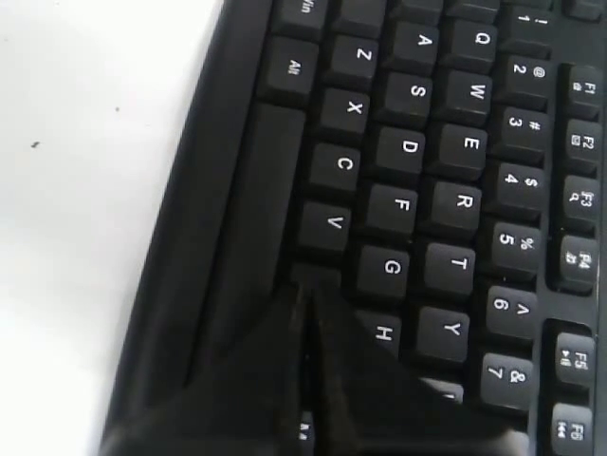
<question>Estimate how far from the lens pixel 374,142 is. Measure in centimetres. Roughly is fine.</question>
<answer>14 centimetres</answer>
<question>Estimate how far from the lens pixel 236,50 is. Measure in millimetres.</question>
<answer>152 millimetres</answer>
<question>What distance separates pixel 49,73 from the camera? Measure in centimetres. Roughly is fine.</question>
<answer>16 centimetres</answer>
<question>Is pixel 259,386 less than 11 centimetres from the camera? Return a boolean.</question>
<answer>true</answer>
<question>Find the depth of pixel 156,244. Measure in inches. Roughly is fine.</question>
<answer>6 inches</answer>
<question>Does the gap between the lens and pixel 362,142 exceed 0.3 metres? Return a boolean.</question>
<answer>false</answer>
